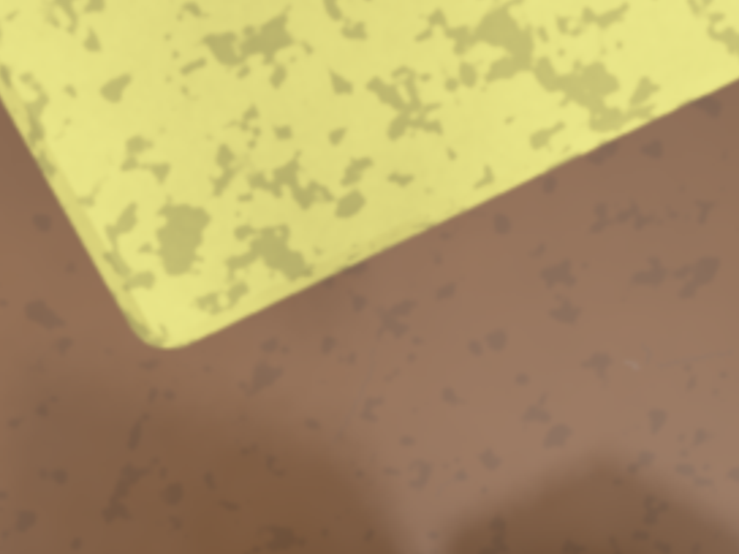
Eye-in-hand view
The estimated depth of point (713, 232) from the camera is 14.1 centimetres.
Given point (493, 539) and point (172, 191), the farther one from the lens is point (493, 539).
The z-distance from the camera to point (47, 80) is 9.1 centimetres.
